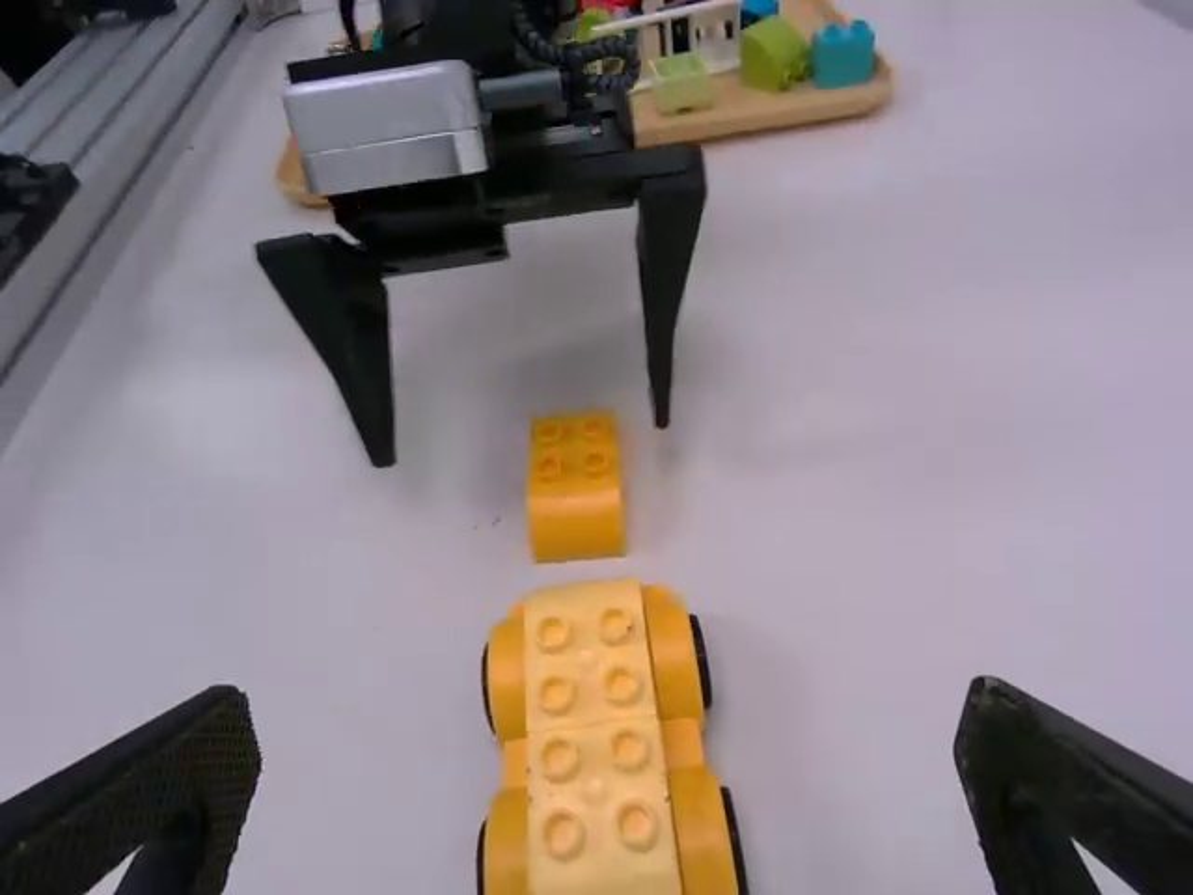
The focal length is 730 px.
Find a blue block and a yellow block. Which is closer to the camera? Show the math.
Blue block: pixel (843, 47), depth: about 42.9 cm
Yellow block: pixel (573, 485), depth: about 24.3 cm
Compare the depths: 24.3 < 42.9
Closer to the camera: yellow block
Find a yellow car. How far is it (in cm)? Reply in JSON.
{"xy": [610, 806], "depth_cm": 15.7}
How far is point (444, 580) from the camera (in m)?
0.250
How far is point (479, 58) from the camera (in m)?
0.161
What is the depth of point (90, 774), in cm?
6.9
